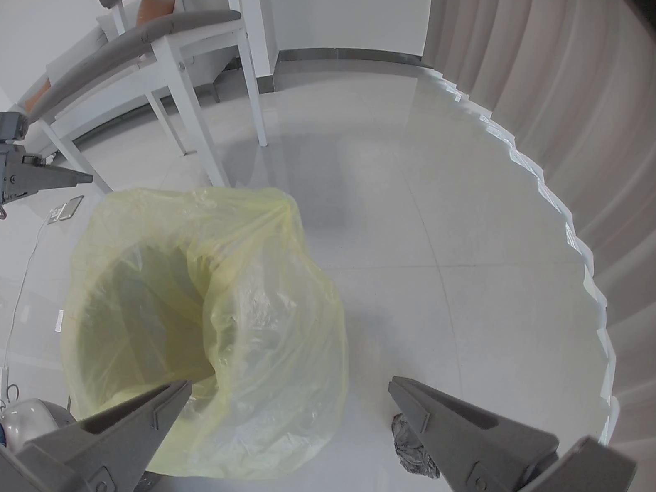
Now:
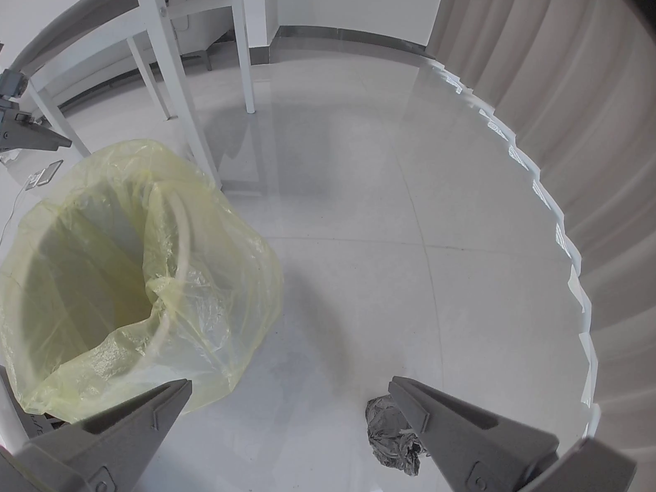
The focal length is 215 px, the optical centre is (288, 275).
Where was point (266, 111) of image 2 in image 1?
[276, 143]
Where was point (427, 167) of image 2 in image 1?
[435, 186]
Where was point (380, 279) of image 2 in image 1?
[398, 302]
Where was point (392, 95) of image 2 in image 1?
[395, 114]
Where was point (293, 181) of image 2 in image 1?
[310, 213]
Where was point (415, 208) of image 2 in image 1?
[426, 229]
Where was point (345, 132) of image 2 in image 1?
[354, 159]
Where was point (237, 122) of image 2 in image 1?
[252, 156]
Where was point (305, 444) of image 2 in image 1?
[337, 458]
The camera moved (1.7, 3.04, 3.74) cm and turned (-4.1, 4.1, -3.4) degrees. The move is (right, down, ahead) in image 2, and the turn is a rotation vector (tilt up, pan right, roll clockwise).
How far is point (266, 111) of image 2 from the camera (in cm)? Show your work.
In image 1: (276, 143)
Lens distortion: too large to triangulate
Depth by eye ≈ 60.9 cm
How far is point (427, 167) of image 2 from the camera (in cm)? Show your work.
In image 1: (435, 186)
Lens distortion: too large to triangulate
Depth by eye ≈ 50.4 cm
